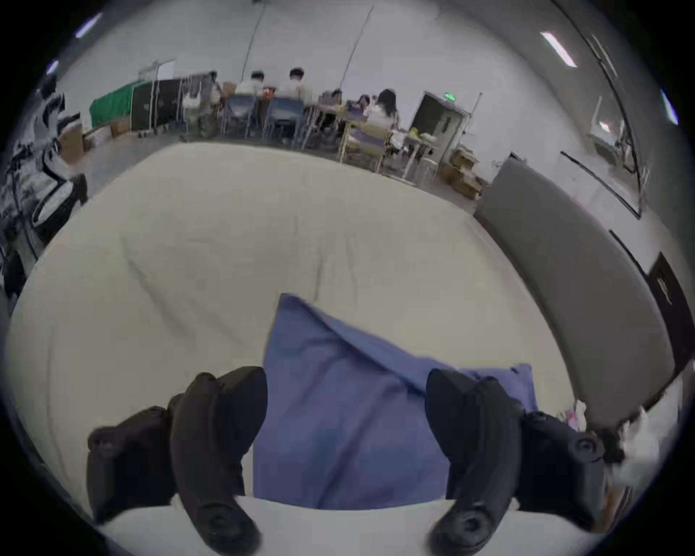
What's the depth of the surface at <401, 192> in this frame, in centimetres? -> 94.5 centimetres
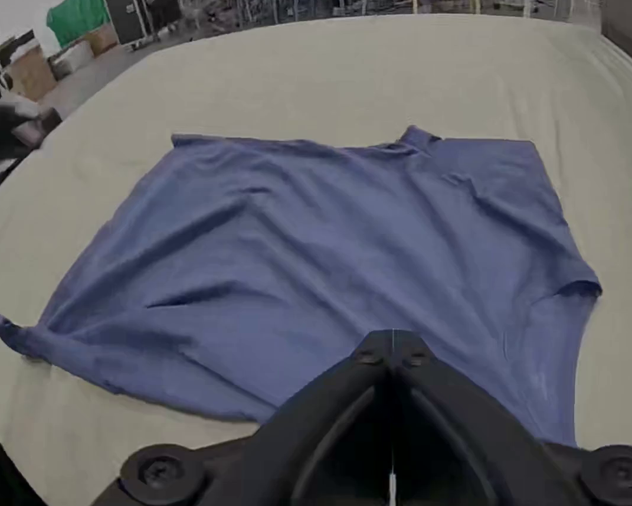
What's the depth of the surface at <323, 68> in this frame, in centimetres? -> 71.3 centimetres
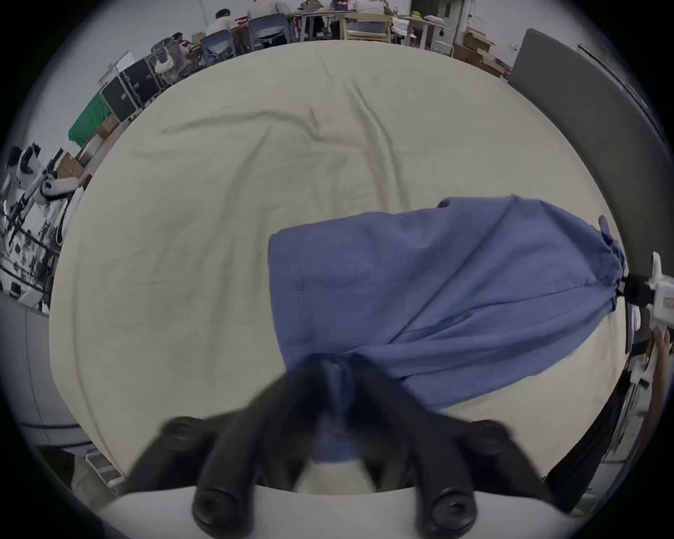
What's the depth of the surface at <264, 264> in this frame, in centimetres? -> 15.0 centimetres
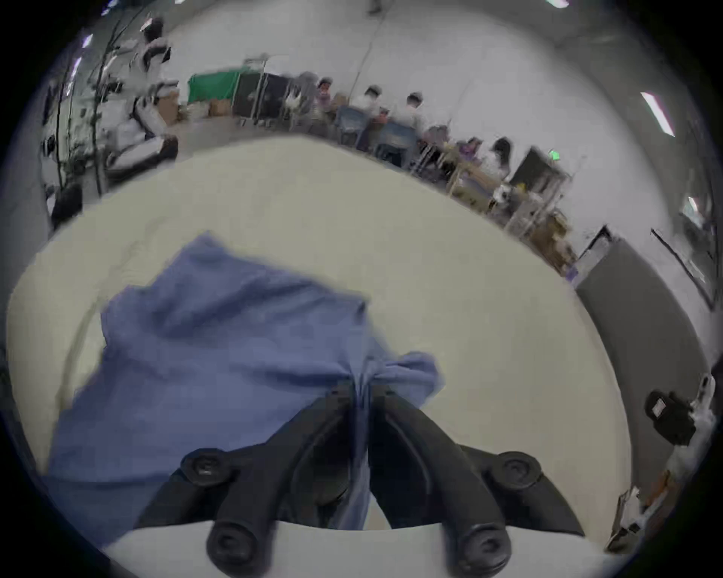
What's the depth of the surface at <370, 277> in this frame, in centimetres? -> 32.6 centimetres
